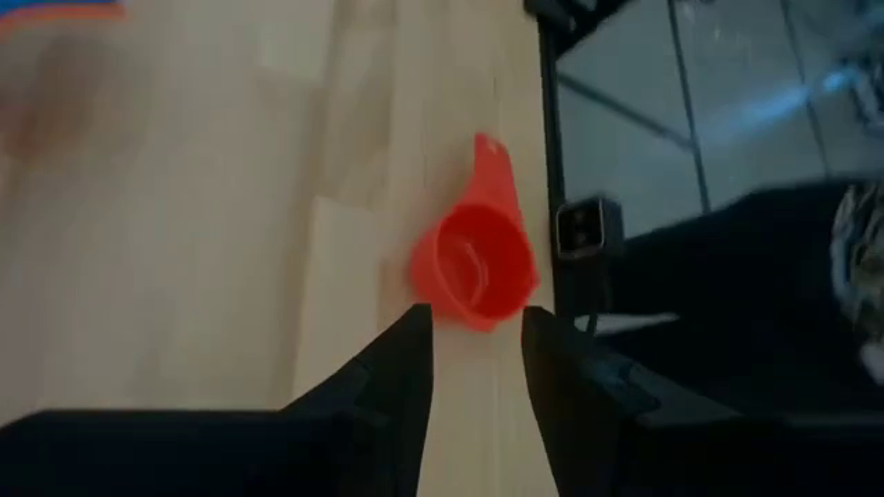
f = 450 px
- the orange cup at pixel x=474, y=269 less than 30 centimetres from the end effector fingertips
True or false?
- True
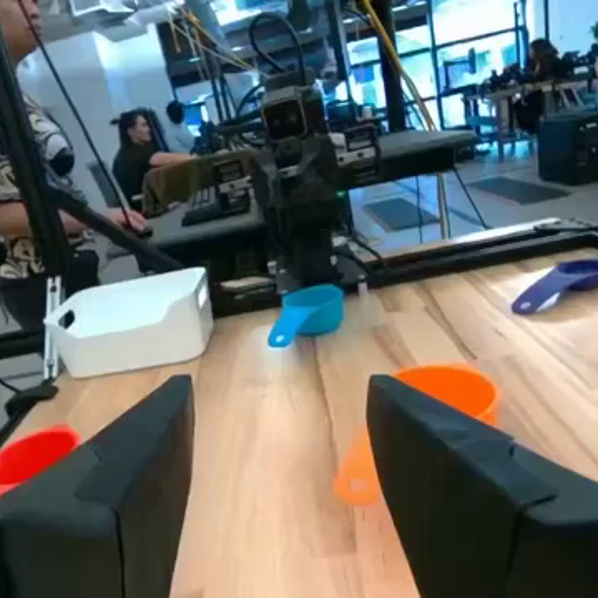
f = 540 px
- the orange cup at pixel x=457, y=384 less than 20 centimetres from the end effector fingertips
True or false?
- False
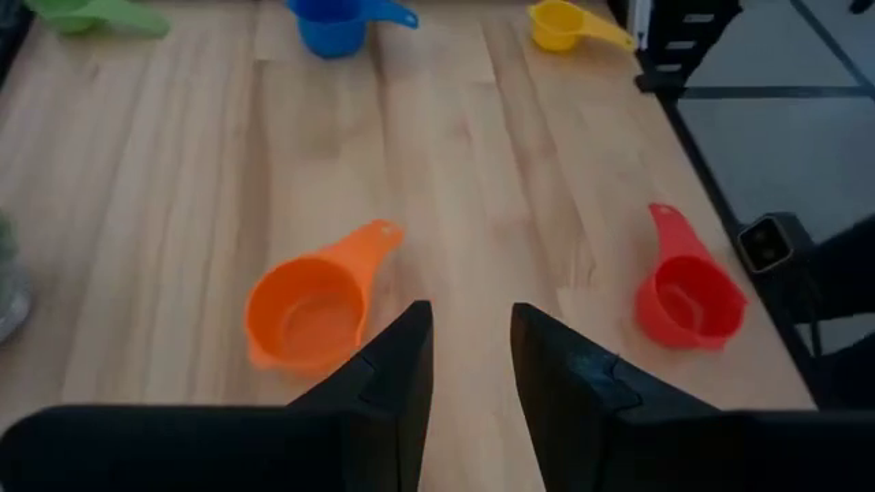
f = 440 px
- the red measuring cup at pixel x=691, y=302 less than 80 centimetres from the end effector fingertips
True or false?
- True
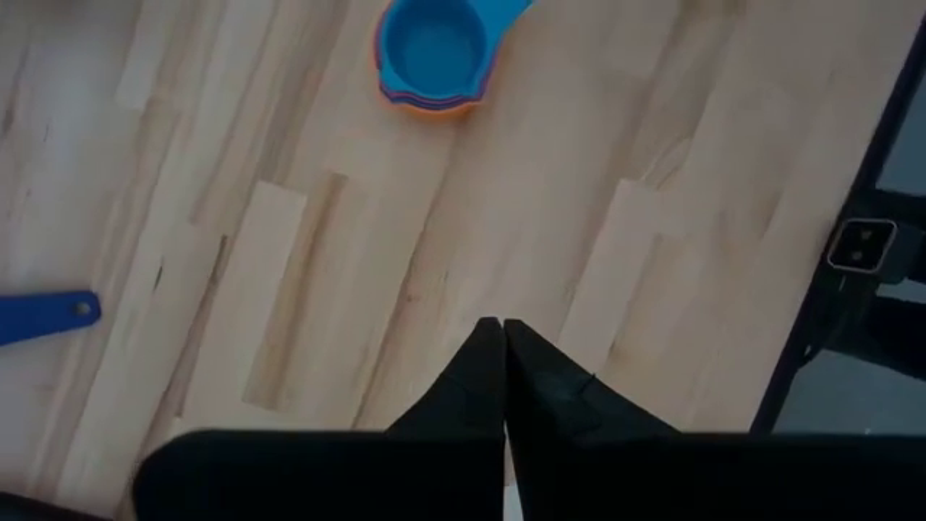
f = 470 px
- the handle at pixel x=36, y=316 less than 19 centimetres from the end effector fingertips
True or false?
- False
